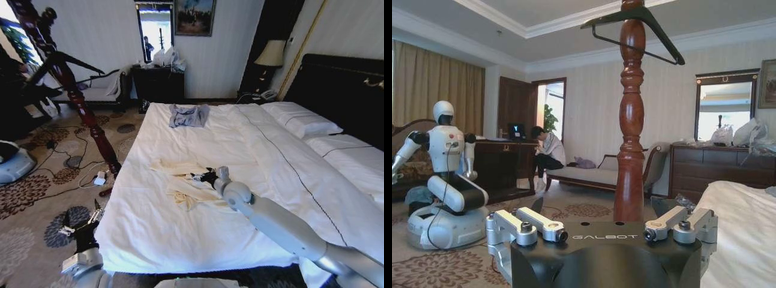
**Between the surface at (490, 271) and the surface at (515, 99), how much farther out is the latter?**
About 3.14 m.

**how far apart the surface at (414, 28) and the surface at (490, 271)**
About 3.53 m.

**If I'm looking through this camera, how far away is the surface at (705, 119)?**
About 3.25 m.

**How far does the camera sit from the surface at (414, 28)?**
About 3.29 m.

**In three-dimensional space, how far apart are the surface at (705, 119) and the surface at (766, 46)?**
About 1.12 m.

